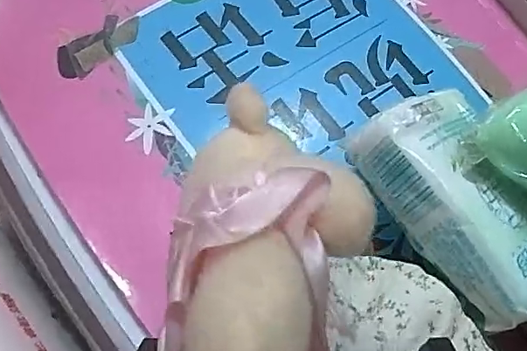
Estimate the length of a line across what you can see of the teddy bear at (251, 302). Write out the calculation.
True span ≈ 3.4 cm
Edges: (168, 282), (325, 320)
Span in pixels = sqrt((325 - 168)^2 + (320 - 282)^2) = 162 px
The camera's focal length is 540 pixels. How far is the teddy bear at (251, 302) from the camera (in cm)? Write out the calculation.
Distance from the camera = focal length * true span / span in pixels = 540 * 3.4 / 162 = 11.3 cm
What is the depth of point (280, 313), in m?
0.103
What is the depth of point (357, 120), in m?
0.200
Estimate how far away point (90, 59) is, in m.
0.190
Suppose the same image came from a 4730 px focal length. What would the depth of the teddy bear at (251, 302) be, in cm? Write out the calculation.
Distance from the camera = focal length * true span / span in pixels = 4730 * 3.4 / 162 = 99.3 cm
